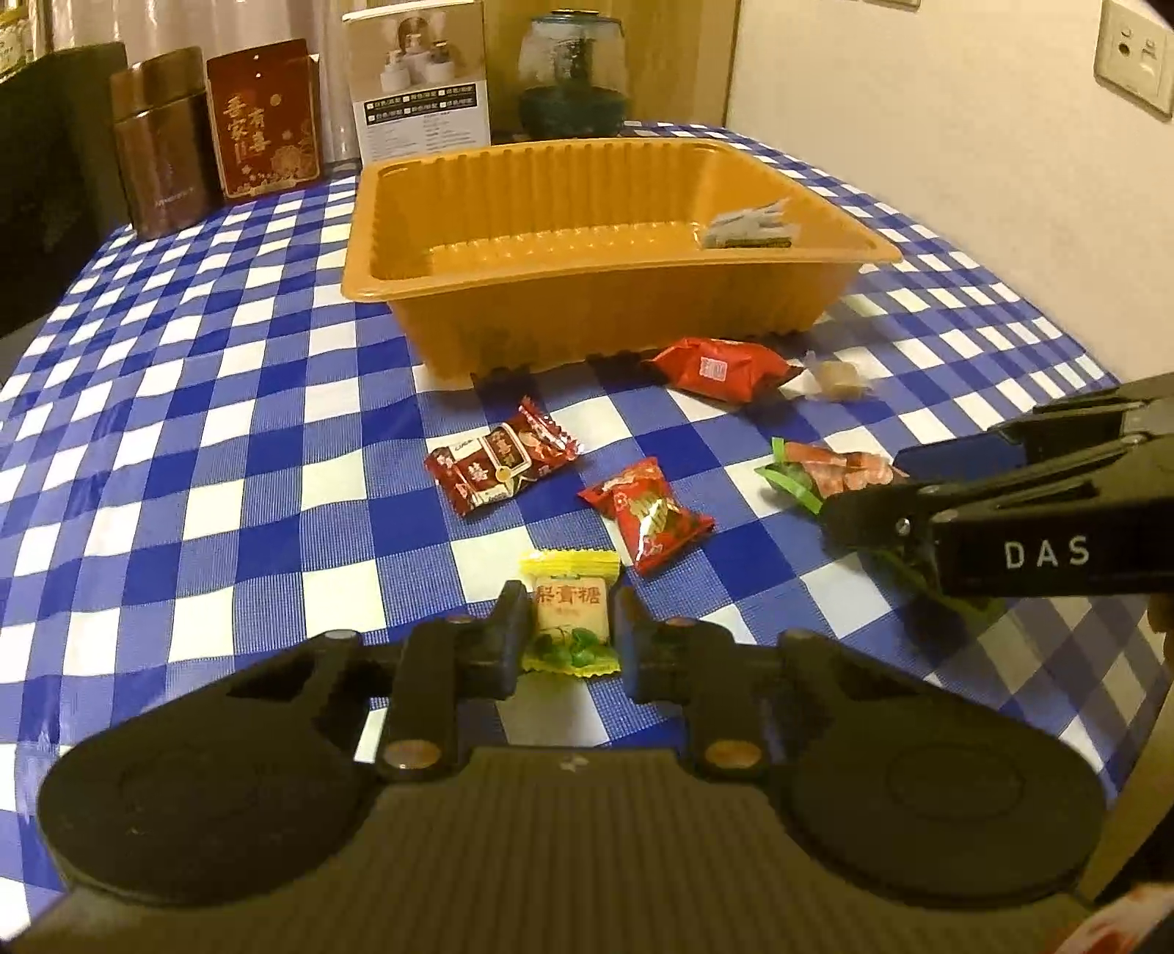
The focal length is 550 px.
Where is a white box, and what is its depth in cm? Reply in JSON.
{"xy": [413, 57], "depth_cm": 39.1}
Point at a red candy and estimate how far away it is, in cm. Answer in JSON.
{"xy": [735, 372], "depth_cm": 22.2}
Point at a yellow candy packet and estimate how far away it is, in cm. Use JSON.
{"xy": [572, 634], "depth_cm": 14.6}
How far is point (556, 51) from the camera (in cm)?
45.6
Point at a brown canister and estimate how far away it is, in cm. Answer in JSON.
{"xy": [181, 153], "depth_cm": 37.0}
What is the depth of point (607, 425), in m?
0.231
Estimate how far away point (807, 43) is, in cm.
49.1
